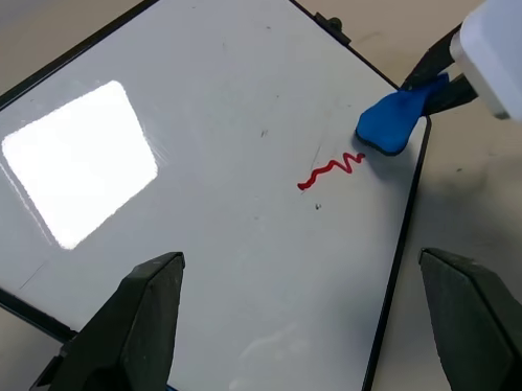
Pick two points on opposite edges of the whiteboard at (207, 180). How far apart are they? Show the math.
Real span ≈ 19.8 cm
Opposite edges: (39, 84), (388, 283)
Span in pixels = √((388 − 39)² + (283 − 84)²) = 402 px
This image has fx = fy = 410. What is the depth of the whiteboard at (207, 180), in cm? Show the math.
Depth = focal length × real span / span in pixels = 410 × 19.8 / 402 = 20.2 cm
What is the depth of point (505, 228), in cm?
24.9
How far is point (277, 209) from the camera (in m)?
0.22
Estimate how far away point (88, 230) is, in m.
0.16
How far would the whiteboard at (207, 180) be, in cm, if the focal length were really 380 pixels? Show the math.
Depth = focal length × real span / span in pixels = 380 × 19.8 / 402 = 18.7 cm
